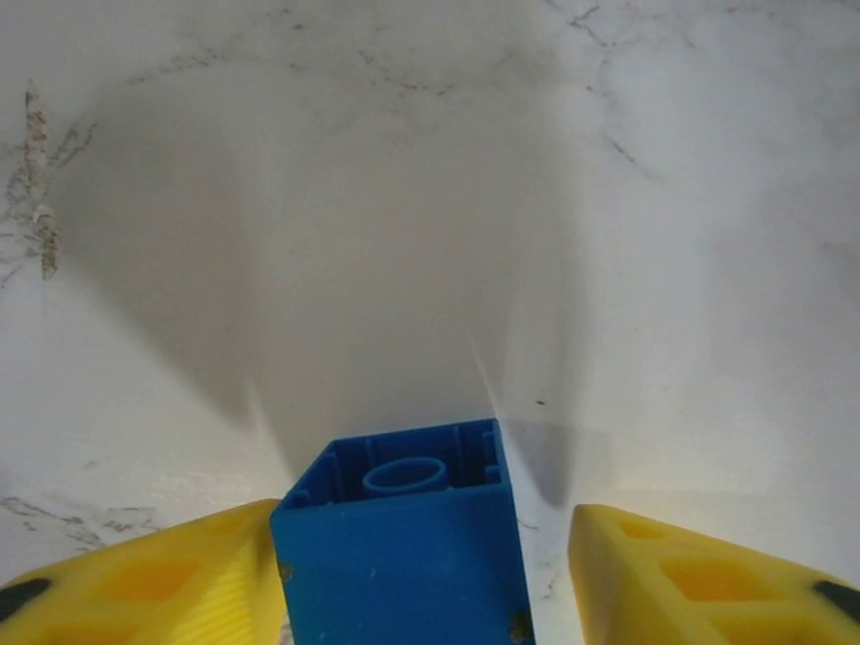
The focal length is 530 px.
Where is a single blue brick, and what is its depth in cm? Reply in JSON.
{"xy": [393, 558], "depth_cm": 6.6}
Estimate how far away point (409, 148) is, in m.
0.092
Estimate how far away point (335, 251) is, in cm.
9.5
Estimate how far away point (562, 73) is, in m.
0.089
